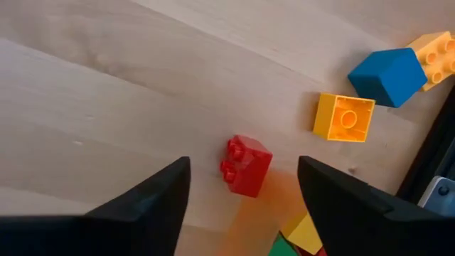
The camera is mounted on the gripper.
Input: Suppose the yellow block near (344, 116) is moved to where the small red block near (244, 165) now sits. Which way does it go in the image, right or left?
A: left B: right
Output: A
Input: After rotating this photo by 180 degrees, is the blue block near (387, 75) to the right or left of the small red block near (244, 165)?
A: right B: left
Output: B
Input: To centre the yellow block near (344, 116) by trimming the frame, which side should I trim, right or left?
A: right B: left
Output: B
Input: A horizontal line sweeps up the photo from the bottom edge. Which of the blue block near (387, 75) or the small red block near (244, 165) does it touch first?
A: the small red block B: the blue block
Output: A
